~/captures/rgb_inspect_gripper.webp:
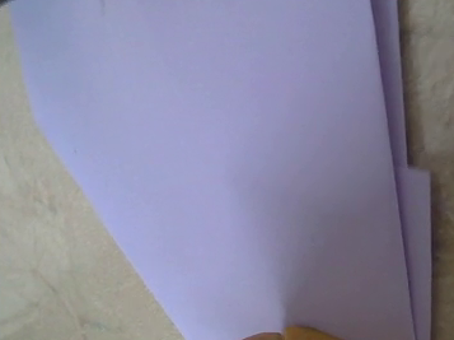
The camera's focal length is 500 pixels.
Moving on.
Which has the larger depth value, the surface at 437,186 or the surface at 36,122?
the surface at 36,122
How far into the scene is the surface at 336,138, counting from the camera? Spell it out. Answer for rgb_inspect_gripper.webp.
seven centimetres
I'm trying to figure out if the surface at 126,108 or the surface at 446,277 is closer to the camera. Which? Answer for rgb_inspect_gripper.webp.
the surface at 446,277
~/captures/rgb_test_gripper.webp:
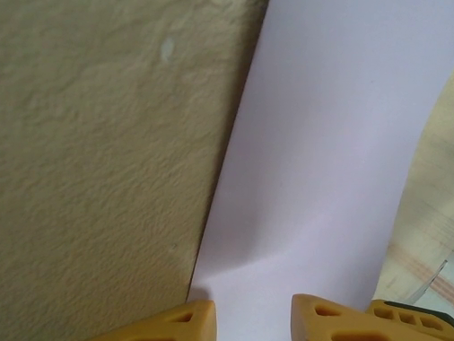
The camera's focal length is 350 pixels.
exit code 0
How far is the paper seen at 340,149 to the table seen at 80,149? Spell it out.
seven centimetres
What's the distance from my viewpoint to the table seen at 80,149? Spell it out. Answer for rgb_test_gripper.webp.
five centimetres
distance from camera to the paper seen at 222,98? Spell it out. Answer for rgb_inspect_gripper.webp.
eight centimetres
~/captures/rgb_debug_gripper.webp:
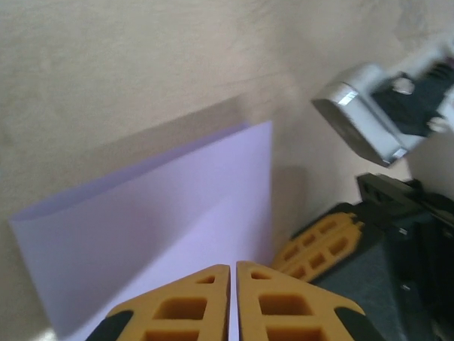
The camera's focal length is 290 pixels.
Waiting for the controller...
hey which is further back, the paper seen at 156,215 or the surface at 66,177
the paper seen at 156,215
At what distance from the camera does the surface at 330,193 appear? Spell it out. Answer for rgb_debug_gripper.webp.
twenty centimetres
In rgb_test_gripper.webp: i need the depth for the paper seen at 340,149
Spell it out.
nine centimetres
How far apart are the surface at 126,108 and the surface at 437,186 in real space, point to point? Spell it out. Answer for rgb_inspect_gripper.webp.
seven centimetres
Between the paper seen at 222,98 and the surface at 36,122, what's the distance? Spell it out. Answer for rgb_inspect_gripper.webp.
eight centimetres
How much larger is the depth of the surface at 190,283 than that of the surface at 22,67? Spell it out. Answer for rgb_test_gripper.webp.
four centimetres
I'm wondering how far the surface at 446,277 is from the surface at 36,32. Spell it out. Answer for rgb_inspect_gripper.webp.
ten centimetres
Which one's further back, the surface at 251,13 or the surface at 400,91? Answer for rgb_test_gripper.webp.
the surface at 400,91
